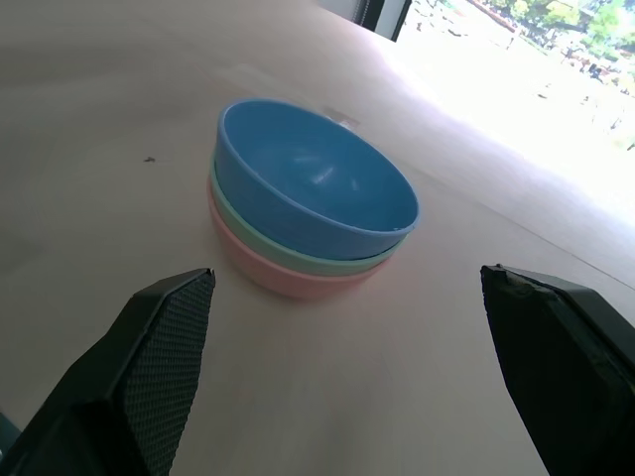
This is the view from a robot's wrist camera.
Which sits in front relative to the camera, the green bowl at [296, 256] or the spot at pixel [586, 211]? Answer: Pretty sure it's the green bowl at [296, 256].
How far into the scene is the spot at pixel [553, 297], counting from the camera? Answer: It's 0.073 m away.
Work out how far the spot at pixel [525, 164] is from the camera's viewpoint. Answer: Estimated at 0.527 m.
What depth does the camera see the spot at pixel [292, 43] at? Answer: 0.607 m, roughly.
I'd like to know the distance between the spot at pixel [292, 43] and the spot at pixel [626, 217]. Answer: Straight line: 0.528 m.
